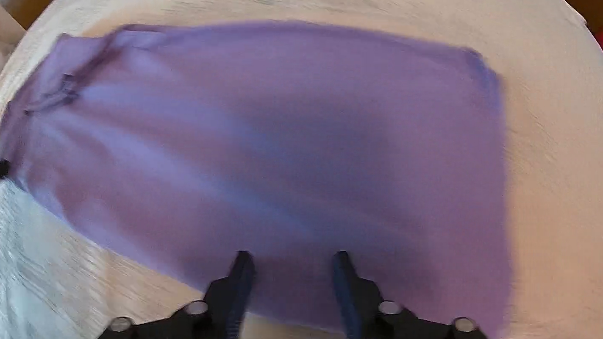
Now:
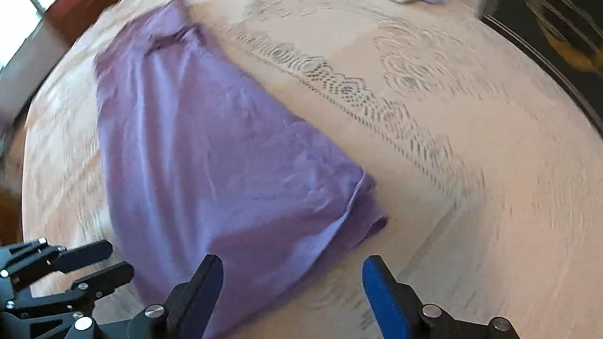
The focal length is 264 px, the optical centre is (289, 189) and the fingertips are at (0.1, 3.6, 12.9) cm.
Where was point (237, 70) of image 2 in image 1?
[240, 25]
